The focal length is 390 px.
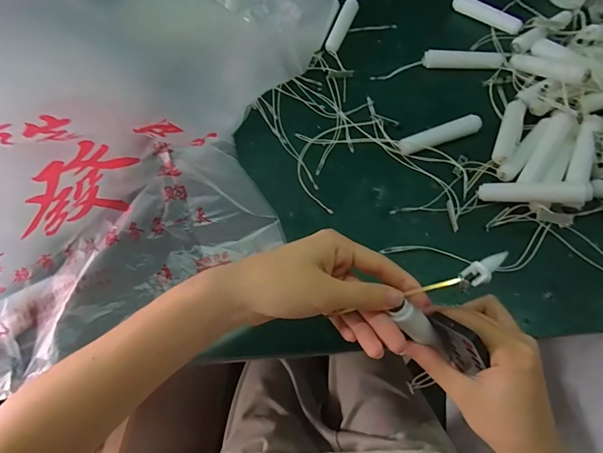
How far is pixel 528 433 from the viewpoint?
245mm

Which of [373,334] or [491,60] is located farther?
[491,60]

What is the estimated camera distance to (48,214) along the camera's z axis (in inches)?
12.23

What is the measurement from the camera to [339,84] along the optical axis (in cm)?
46.3

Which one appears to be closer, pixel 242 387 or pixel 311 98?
pixel 311 98

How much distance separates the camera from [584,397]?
59.0 centimetres

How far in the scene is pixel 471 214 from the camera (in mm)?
377

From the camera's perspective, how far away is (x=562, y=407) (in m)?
0.638

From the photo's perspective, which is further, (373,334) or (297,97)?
(297,97)

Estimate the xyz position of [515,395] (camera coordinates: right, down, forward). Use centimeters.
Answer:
(13.7, 10.9, 24.8)

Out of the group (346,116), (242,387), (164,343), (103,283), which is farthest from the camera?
(242,387)

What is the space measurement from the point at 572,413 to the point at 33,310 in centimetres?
75.4

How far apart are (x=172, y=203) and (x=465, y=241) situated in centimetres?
27.9

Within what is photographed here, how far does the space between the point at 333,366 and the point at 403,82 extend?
17.08 inches

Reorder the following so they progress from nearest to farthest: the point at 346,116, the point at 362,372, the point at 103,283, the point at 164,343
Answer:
the point at 164,343 → the point at 103,283 → the point at 346,116 → the point at 362,372

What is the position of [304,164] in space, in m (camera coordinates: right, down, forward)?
(0.004, -0.067, 0.415)

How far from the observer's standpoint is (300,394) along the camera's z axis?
2.005 feet

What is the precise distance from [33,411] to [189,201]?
19.9 centimetres

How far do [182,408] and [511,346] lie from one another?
1.864 ft

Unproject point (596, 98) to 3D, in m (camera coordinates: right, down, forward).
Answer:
(0.299, -0.130, 0.391)

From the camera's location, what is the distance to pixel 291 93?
0.455 m

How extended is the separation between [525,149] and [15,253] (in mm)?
470

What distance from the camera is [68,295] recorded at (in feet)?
1.103
